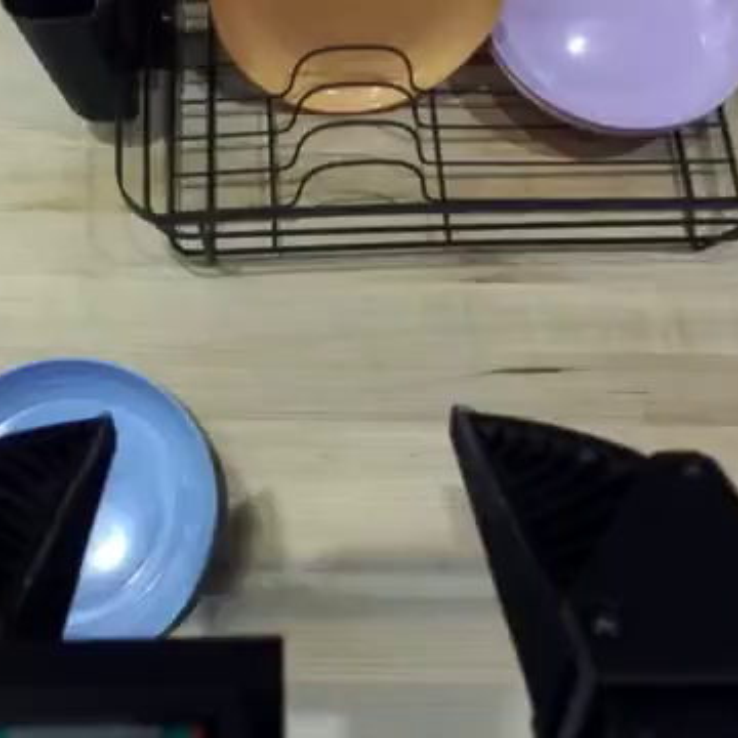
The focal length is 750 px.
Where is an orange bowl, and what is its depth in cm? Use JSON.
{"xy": [341, 54], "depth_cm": 48.0}
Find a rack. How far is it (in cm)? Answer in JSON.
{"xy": [452, 173], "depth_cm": 50.4}
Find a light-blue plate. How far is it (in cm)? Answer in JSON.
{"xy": [160, 509], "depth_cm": 43.8}
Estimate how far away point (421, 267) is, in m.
0.486
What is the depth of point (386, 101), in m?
0.506
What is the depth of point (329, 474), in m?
0.449
